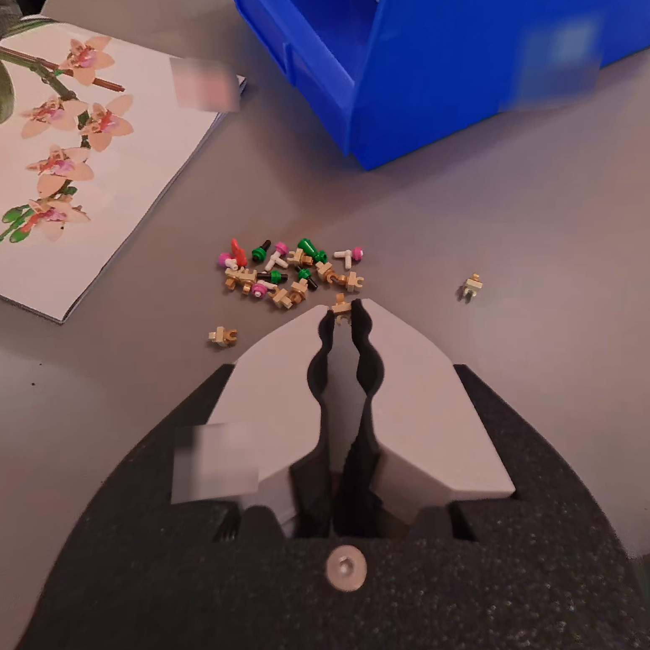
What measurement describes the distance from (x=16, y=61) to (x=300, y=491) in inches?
14.03

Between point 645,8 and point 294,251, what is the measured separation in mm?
259

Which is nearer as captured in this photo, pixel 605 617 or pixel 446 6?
pixel 605 617

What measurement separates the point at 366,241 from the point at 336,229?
19 mm

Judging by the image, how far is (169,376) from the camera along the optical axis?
170 millimetres

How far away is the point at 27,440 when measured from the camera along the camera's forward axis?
163 millimetres

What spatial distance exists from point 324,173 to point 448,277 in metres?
0.101

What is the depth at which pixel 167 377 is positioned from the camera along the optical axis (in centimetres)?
17.0

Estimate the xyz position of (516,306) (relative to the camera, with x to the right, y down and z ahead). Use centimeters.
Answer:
(10.2, -1.0, 17.3)

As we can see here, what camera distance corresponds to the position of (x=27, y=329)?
7.24 inches

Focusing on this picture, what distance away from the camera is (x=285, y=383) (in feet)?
0.290

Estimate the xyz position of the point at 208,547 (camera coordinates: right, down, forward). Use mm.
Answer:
(-17, 34, 52)

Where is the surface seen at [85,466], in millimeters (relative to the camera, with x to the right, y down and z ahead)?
(-105, 63, 157)

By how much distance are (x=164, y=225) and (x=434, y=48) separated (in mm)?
164

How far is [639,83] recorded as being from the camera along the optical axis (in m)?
0.229

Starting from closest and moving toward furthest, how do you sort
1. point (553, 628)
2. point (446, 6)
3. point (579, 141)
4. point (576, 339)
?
point (553, 628), point (446, 6), point (576, 339), point (579, 141)

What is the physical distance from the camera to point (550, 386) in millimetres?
156

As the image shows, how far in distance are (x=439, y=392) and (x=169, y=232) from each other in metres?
0.181

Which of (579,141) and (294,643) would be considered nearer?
(294,643)

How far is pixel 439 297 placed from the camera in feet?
0.582

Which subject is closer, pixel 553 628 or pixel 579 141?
pixel 553 628

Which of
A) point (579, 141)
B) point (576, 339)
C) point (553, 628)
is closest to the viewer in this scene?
point (553, 628)

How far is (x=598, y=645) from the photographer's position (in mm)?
39
